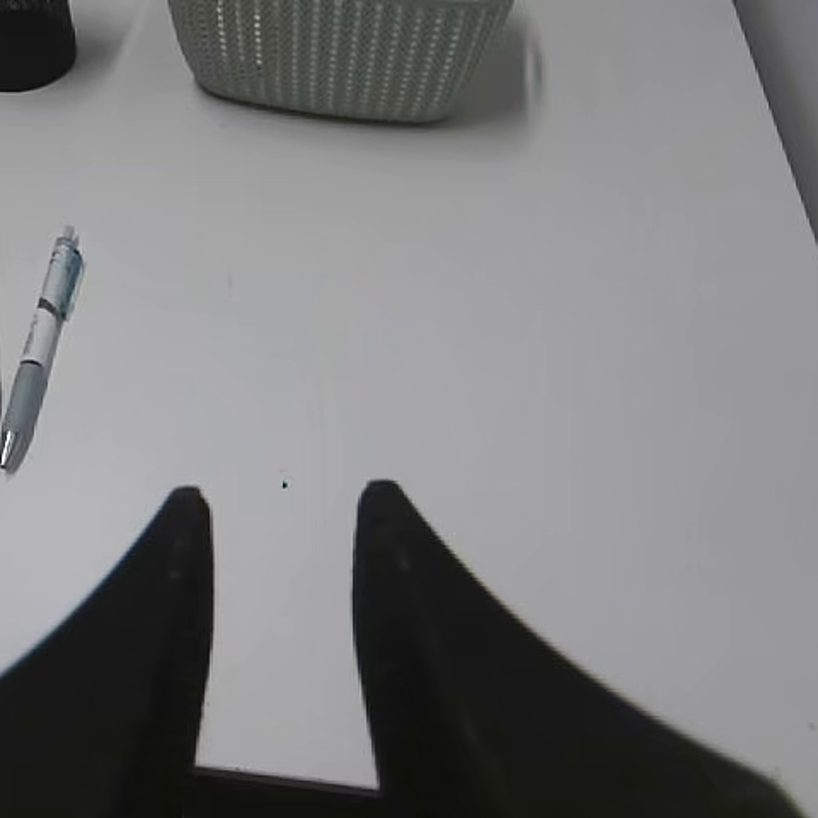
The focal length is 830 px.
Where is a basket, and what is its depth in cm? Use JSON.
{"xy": [336, 51], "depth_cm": 45.7}
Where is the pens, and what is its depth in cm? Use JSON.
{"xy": [40, 341], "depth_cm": 39.1}
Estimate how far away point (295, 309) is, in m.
0.415
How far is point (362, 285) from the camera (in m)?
0.425
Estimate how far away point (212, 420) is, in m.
0.377
